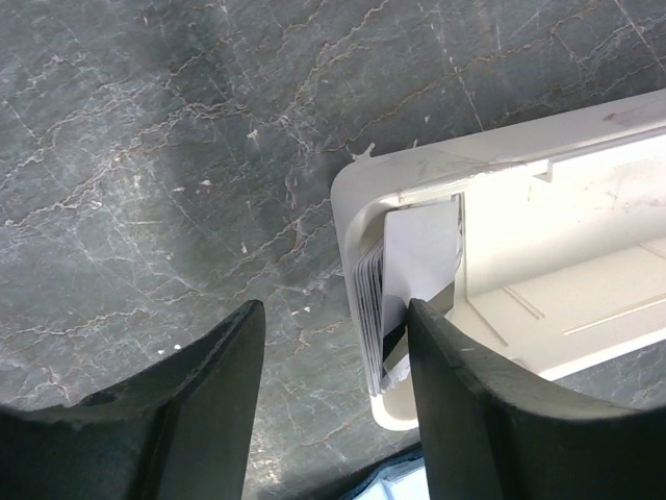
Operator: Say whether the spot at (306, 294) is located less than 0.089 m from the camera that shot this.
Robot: No
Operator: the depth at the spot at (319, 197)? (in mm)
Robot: Around 191 mm
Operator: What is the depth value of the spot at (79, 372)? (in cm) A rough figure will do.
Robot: Around 20 cm
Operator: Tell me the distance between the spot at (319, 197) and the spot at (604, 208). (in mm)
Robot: Around 152 mm
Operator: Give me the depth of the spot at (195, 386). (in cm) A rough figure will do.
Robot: Around 8 cm
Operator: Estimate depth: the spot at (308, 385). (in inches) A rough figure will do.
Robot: Around 9 in
